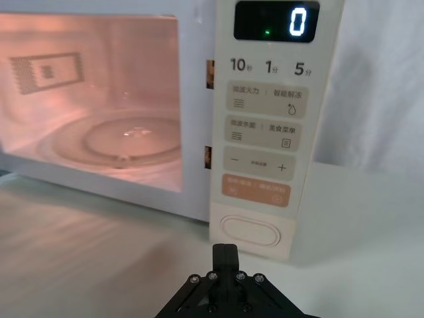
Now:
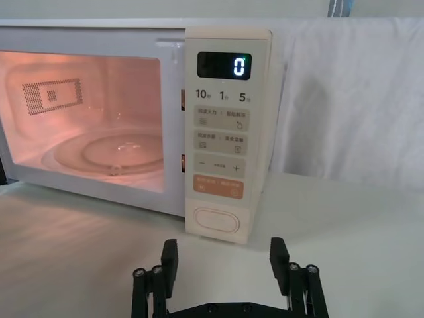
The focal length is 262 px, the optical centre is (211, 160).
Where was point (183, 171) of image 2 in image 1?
[208, 167]
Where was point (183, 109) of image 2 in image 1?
[209, 87]
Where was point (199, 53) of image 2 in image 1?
[238, 4]
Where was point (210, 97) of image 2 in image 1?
[251, 68]
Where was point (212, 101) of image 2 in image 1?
[253, 75]
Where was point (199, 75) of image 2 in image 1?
[236, 36]
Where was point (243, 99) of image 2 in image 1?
[300, 71]
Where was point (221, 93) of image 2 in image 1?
[268, 62]
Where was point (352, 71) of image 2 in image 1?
[408, 39]
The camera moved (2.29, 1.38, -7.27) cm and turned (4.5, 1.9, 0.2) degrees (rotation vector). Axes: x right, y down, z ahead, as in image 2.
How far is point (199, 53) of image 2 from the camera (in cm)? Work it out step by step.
In image 1: (238, 4)
Lens distortion: small
Without the rotation = (238, 4) rotated by (-4.5, -1.9, -0.2) degrees = (228, 31)
Parallax in x = 228 - 199 = 29 px
Pixels from centre = 228 - 211 = 17 px
Depth = (focal length × move right - pixels from centre × move ahead) / parallax = (262 × 2.29 - 17 × (-7.27)) / 29 = (599.98 - (-123.59)) / 29 = 723.57 / 29 = 25.0 cm
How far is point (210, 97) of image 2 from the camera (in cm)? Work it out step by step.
In image 1: (251, 68)
Lens distortion: small
Without the rotation = (251, 68) rotated by (-4.5, -1.9, -0.2) degrees = (241, 91)
Parallax in x = 241 - 210 = 31 px
Pixels from centre = 241 - 211 = 30 px
Depth = (focal length × move right - pixels from centre × move ahead) / parallax = (262 × 2.29 - 30 × (-7.27)) / 31 = (599.98 - (-218.1)) / 31 = 818.08 / 31 = 26.4 cm
